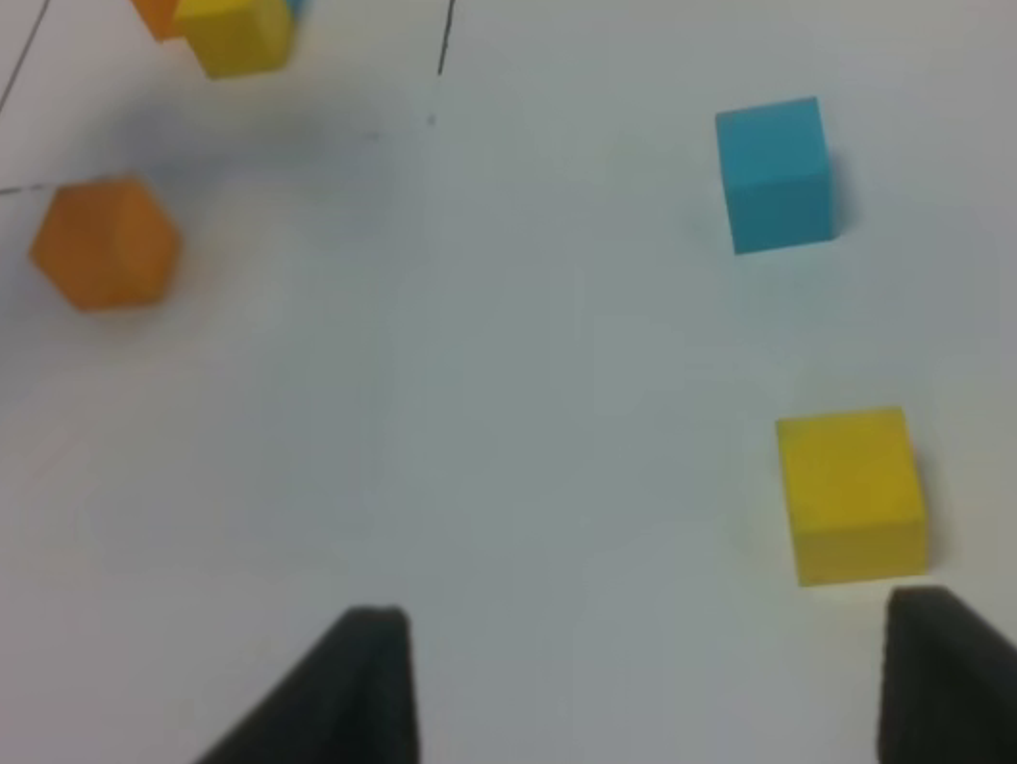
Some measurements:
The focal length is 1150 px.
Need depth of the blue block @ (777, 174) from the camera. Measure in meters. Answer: 0.43 m.
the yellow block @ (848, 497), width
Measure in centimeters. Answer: 4 cm.
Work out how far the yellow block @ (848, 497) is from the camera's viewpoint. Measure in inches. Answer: 14 in.
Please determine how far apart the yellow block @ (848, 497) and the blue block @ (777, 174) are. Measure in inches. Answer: 5 in.
